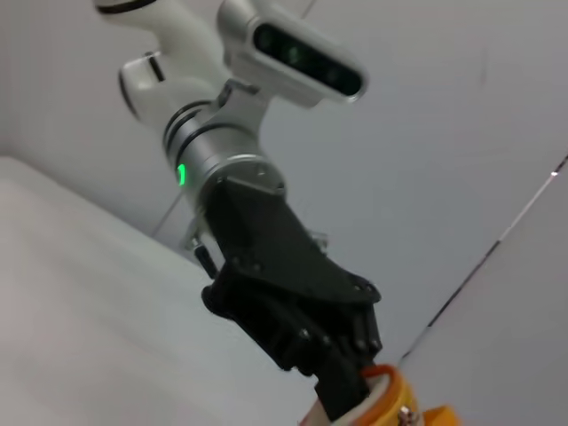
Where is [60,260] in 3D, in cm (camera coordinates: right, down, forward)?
(-26.8, 5.4, 63.3)

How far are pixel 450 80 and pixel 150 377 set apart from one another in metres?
0.569

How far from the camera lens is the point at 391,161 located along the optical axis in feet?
2.692

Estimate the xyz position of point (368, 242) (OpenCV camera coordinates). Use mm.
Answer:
(127, 46, 870)

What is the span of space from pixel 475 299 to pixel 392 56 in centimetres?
41.3

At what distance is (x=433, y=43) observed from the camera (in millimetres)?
764

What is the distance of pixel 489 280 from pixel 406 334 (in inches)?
6.62

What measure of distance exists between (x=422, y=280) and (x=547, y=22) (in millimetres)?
429

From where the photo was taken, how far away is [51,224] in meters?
0.686

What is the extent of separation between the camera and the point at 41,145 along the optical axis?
807 millimetres

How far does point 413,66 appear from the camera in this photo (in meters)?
0.772

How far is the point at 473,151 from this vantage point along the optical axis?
2.710 ft

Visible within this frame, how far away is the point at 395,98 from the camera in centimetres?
78.6

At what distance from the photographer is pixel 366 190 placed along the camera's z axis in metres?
0.836

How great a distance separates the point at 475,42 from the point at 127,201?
22.42 inches

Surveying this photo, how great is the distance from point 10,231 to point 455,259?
654 mm

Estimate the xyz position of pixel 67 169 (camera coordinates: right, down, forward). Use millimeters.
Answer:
(-339, -68, 823)

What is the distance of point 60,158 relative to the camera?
816 millimetres
